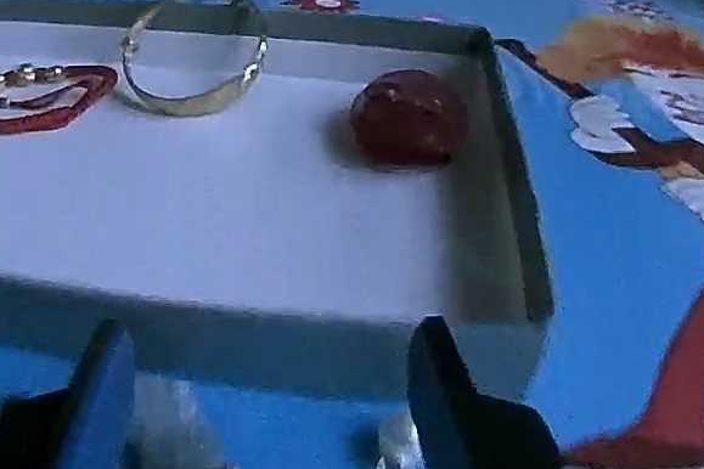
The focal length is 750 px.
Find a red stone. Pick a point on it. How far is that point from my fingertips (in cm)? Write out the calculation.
Where the fingertips would meet: pixel (275, 364), depth ≈ 12.9 cm
Red stone: pixel (407, 119), depth ≈ 26.2 cm
Forward = object depth − fingertip depth = 26.2 − 12.9 = 13.3 cm
Right of the fingertips ≈ 4.8 cm
Down from the fingertips ≈ -5.0 cm
Straight-line distance = √(forward² + right² + down²) = √(13.3² + 4.8² + (-5.0)²) = 15.0 cm
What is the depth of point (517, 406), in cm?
9.3
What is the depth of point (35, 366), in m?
0.194
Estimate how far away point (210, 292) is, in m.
0.219
